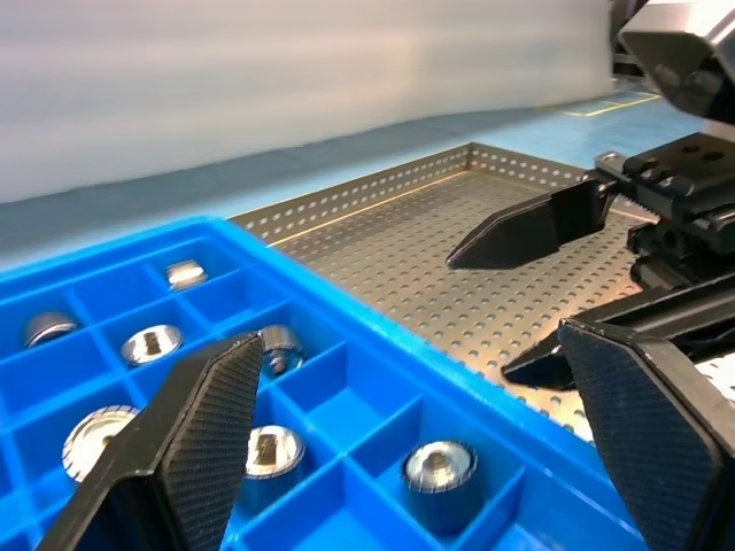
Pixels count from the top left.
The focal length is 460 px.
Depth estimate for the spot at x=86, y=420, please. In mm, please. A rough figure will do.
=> It's about 207 mm away.
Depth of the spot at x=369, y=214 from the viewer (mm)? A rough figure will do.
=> The camera is 498 mm from the spot at x=369, y=214.
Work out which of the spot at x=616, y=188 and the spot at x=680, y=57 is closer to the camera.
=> The spot at x=680, y=57 is closer.
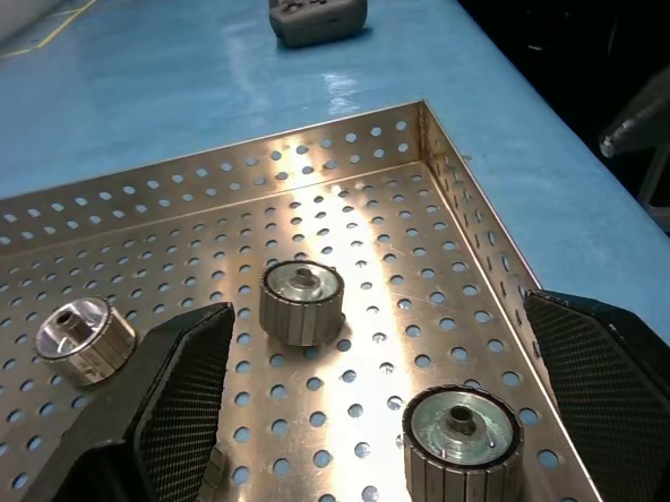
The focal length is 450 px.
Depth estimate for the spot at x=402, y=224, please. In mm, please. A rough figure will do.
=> It's about 227 mm away.
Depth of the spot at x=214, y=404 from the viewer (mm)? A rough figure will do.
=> The camera is 90 mm from the spot at x=214, y=404.
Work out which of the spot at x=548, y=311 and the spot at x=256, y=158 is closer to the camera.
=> The spot at x=548, y=311 is closer.
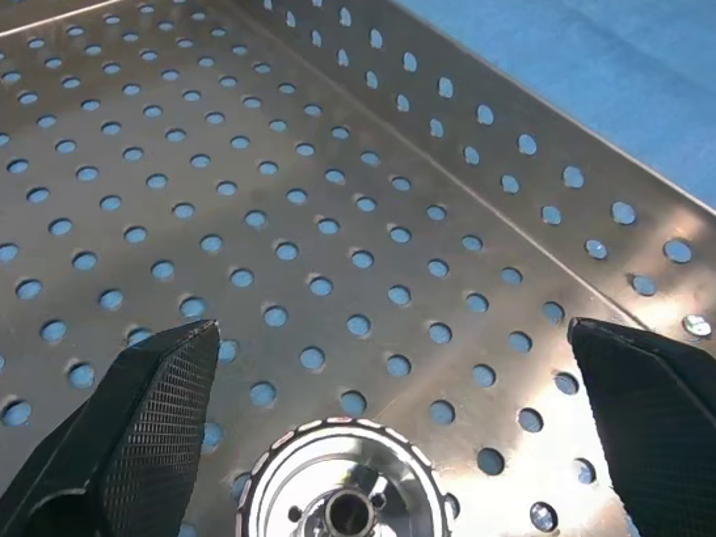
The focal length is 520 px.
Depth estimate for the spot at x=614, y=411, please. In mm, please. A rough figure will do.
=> It's about 87 mm away.
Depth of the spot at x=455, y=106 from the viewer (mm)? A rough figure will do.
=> The camera is 206 mm from the spot at x=455, y=106.
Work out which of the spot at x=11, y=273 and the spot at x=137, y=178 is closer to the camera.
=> The spot at x=11, y=273 is closer.
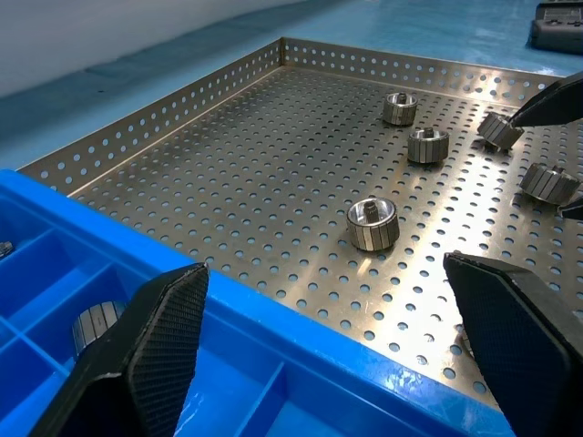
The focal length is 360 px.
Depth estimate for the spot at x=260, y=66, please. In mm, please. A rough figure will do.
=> It's about 488 mm away.
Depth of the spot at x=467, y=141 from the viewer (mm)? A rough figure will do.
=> The camera is 360 mm from the spot at x=467, y=141.
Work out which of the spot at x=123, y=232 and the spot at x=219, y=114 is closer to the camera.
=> The spot at x=123, y=232 is closer.
